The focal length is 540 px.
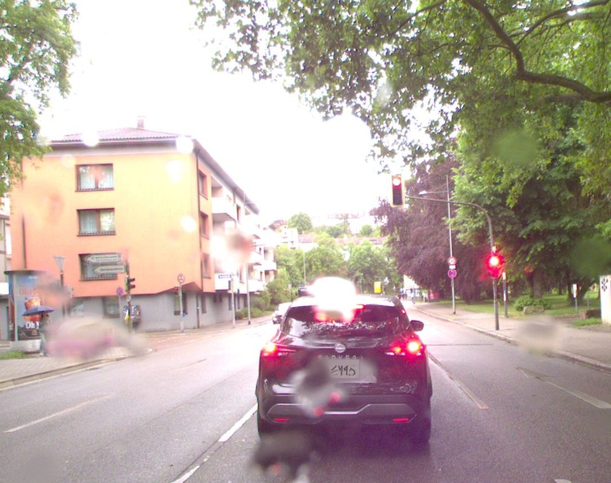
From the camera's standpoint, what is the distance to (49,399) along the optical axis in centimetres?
1013

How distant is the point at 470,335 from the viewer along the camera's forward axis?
20.3 meters

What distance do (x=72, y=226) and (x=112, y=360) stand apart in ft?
67.5

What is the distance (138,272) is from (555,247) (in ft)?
84.0

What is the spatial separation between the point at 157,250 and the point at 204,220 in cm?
533

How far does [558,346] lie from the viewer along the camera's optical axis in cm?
1391

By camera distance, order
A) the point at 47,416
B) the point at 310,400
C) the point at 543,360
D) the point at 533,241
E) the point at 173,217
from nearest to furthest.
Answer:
the point at 310,400 < the point at 47,416 < the point at 543,360 < the point at 533,241 < the point at 173,217

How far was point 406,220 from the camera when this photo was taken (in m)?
63.5

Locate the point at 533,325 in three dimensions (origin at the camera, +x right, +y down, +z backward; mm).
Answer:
(10220, 3680, -23120)

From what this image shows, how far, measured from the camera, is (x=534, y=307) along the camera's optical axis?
2821 cm

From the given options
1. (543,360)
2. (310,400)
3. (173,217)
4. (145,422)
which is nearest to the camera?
(310,400)

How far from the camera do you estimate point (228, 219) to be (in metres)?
44.6

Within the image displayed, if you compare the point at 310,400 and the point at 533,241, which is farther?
the point at 533,241

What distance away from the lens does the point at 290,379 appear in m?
5.25

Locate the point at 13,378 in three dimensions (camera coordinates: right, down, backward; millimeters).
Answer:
(-6611, 3147, -12919)

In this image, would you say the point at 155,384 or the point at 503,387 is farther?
the point at 155,384

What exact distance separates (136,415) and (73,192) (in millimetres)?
30945

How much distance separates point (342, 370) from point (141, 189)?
3247cm

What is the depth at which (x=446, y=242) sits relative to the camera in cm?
4201

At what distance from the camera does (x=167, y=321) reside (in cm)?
3495

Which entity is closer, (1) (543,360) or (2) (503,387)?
(2) (503,387)

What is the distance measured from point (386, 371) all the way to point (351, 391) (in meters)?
0.38

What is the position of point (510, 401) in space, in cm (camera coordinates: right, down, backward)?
(299, 230, -744)
